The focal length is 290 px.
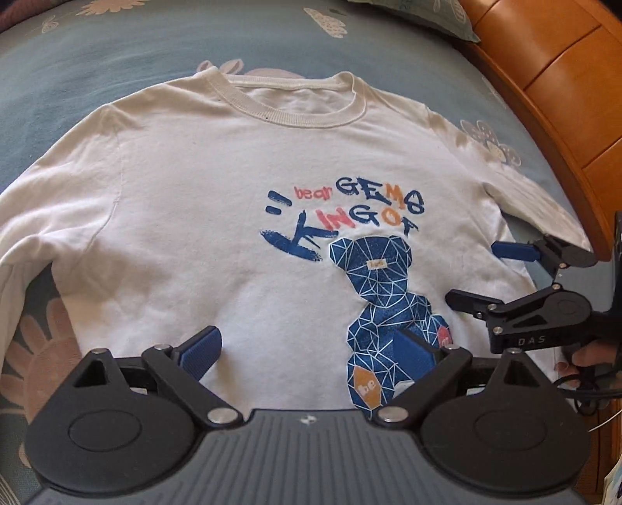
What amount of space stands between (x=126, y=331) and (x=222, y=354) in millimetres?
58

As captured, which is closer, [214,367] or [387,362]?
[214,367]

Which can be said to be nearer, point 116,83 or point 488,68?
point 116,83

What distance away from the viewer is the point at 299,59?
29.4 centimetres

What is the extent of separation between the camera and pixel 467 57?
61.1 centimetres

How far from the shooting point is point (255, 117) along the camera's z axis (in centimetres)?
22.9

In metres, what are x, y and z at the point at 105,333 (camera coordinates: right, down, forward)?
(-0.115, 0.041, 0.131)

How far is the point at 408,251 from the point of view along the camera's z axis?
0.729ft

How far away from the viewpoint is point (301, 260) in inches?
7.53

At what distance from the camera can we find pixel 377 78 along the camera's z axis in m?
0.34

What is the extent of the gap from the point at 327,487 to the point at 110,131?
263 mm

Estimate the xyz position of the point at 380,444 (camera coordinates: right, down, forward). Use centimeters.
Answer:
(1.6, 3.9, 5.2)

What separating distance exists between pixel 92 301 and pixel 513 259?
372mm

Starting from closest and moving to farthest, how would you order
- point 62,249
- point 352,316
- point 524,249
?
point 62,249 → point 352,316 → point 524,249

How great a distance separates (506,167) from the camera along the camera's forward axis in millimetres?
376

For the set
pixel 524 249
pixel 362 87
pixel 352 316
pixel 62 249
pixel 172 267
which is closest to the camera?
pixel 62 249

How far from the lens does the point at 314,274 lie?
0.624 feet

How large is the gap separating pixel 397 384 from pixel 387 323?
0.04m

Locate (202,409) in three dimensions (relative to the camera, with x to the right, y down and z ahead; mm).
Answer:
(-27, 38, 63)

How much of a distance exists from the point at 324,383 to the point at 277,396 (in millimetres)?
29

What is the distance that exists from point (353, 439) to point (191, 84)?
285 millimetres

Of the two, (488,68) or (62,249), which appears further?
(488,68)

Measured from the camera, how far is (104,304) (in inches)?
5.40
